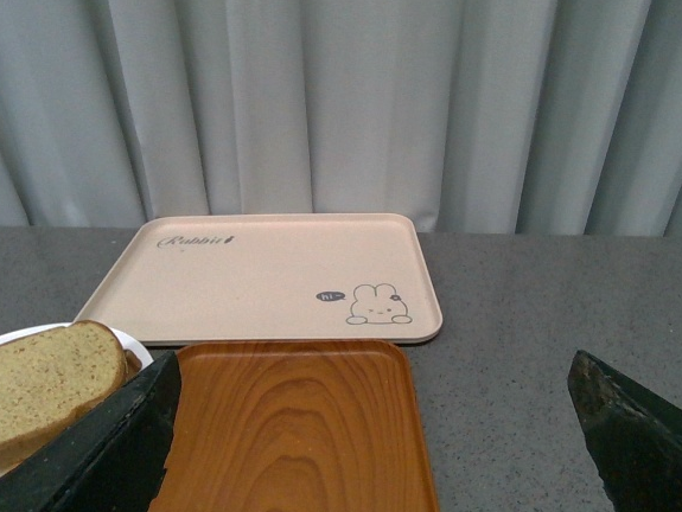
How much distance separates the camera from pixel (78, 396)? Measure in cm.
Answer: ~30.6cm.
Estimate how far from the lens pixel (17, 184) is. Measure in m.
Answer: ~0.661m.
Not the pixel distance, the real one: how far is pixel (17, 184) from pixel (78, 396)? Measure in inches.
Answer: ~19.7in.
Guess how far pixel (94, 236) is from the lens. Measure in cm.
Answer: ~64.4cm.
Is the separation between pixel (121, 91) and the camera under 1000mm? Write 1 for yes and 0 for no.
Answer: 1
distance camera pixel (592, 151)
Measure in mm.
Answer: ~598mm.
